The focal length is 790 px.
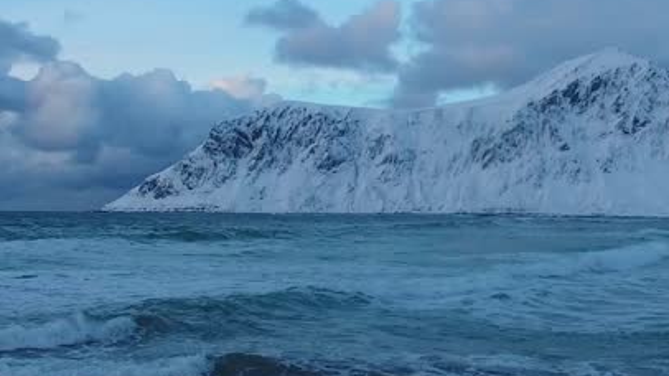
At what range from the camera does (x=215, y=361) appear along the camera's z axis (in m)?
16.5

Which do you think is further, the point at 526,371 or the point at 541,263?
the point at 541,263

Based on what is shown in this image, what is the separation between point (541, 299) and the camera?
1059 inches

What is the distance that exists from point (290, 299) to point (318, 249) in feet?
88.7

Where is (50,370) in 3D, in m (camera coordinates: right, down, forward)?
(-5.33, 3.49, 16.40)

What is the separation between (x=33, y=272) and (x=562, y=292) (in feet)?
70.2

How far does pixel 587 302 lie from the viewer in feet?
85.2

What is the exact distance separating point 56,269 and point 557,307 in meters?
22.2

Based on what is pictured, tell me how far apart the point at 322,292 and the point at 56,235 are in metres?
44.5

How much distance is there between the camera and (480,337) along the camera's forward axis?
19.6 metres

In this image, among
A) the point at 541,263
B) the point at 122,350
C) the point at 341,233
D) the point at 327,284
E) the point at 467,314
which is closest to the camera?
the point at 122,350

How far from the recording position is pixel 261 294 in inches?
1047

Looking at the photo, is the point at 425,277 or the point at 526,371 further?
the point at 425,277

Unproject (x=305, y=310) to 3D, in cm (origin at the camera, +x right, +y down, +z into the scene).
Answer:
(-77, 370, 2438)

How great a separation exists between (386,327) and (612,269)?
2134cm

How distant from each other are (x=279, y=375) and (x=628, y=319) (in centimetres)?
1133

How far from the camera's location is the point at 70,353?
18242 millimetres

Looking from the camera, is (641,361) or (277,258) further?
(277,258)

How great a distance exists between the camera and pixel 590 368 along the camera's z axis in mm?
15496

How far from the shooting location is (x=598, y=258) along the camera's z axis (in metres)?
42.4

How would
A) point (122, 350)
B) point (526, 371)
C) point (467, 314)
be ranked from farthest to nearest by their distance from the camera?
point (467, 314) → point (122, 350) → point (526, 371)

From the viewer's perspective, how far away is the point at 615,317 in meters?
22.4

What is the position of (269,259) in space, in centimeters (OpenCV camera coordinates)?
(-339, 396, 4495)
